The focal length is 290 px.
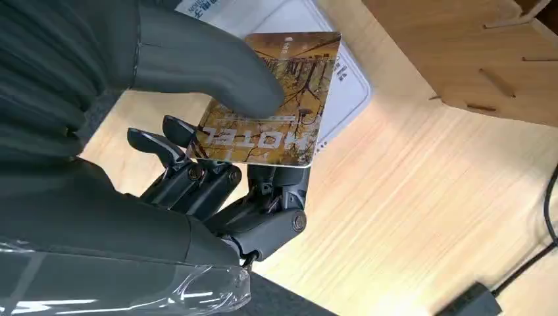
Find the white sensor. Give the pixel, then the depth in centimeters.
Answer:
(342, 79), 21.2 centimeters

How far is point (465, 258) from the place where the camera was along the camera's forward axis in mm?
313

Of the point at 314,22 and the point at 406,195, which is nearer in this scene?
the point at 314,22

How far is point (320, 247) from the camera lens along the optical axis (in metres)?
0.27

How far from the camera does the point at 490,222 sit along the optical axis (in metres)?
0.30

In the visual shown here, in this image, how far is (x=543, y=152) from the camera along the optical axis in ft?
0.95

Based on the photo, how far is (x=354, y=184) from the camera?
0.25 meters

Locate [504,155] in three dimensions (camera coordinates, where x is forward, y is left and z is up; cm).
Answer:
(28.0, -22.3, 0.4)

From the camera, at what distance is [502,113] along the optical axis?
196 millimetres

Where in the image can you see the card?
(304, 101)

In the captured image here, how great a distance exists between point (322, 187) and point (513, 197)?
0.22 m

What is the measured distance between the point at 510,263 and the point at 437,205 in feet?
0.48

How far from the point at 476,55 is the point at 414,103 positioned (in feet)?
0.24

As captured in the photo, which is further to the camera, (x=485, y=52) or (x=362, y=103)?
(x=362, y=103)

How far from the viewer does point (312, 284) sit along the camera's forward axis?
0.28m

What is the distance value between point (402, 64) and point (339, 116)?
6.7 centimetres

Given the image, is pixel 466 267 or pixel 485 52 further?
pixel 466 267

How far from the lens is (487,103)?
197mm

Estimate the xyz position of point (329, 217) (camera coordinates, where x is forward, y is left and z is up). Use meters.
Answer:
(0.256, -0.045, -0.052)
